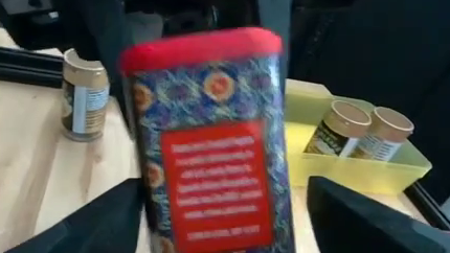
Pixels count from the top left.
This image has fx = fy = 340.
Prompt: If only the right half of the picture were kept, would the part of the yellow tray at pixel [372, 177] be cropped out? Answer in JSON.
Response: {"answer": "no"}

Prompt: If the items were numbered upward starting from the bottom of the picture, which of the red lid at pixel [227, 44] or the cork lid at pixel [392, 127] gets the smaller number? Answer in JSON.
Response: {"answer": "the cork lid"}

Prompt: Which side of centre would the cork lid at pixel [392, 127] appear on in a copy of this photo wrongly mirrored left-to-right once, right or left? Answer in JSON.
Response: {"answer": "left"}

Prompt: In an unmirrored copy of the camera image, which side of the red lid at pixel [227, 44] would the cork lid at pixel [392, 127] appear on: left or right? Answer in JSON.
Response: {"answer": "right"}

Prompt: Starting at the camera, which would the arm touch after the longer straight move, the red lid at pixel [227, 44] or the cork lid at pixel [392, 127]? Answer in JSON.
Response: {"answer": "the cork lid"}

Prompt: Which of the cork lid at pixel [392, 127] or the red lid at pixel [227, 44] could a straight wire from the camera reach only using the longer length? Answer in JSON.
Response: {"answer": "the cork lid"}

